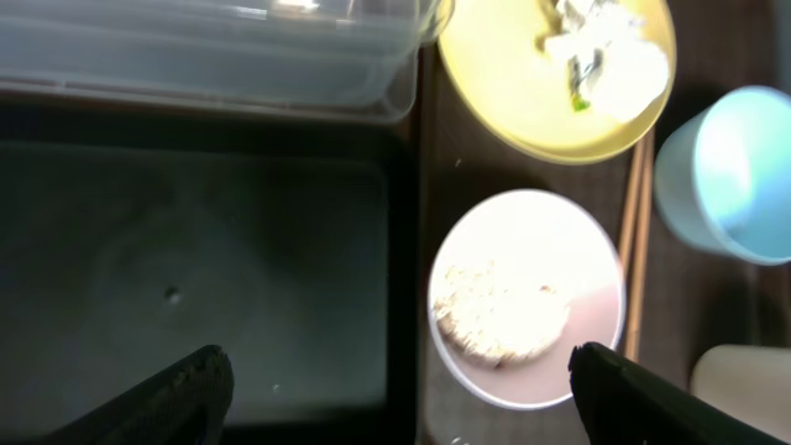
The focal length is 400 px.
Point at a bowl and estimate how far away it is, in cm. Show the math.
Position in the image: (525, 229)
Opposite edges: (454, 376), (593, 220)
Span in the image = sqrt((593 - 454)**2 + (376 - 220)**2) = 209 px
Actual span ~ 12.7 cm
Distance from the camera = focal length * actual span / span in the image = 400 * 12.7 / 209 = 24.3 cm
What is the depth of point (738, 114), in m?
0.293
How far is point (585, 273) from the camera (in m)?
0.271
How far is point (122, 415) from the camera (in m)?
0.061
